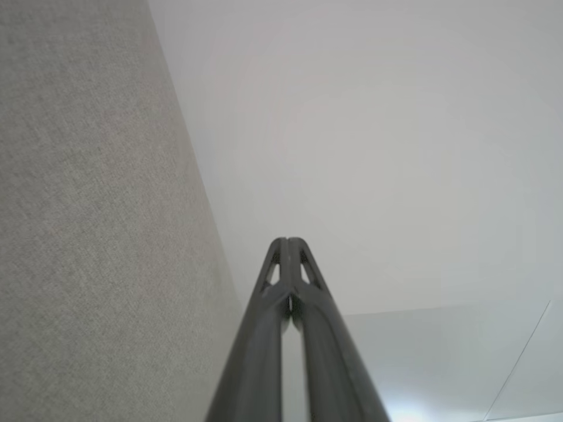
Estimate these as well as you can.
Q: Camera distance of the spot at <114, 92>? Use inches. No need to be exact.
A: About 10 in.
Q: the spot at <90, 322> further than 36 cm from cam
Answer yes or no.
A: No.
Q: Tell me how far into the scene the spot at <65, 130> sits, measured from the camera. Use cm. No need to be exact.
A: About 19 cm.
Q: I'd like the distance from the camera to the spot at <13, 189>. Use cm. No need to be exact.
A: About 15 cm.
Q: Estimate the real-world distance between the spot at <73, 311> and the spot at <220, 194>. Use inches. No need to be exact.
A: About 20 in.
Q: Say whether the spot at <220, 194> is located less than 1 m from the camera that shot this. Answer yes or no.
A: Yes.
